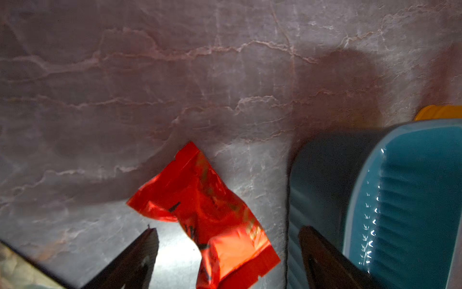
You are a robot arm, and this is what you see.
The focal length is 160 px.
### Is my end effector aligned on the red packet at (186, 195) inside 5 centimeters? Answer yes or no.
yes

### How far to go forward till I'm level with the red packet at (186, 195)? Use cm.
1.0 centimeters

